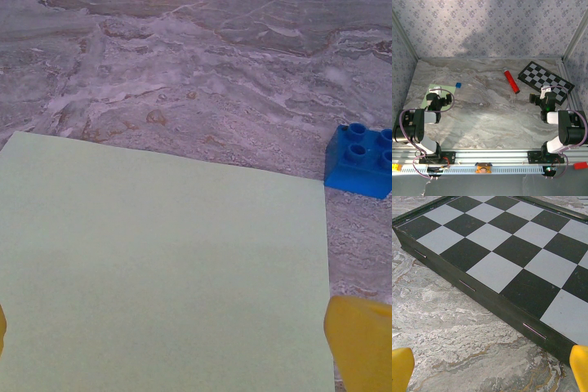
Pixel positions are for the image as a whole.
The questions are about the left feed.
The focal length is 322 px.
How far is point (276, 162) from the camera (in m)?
0.191
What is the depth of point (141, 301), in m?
0.147
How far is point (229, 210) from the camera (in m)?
0.174
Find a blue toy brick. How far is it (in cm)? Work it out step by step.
Location: (366, 159)
Endpoints: (358, 193), (371, 130)
Size in the image = √((371 - 358)² + (193 - 130)²) = 64 px
Actual size ≈ 3.6 cm
Depth = focal length × actual size / size in the image = 322 × 3.6 / 64 = 18.1 cm
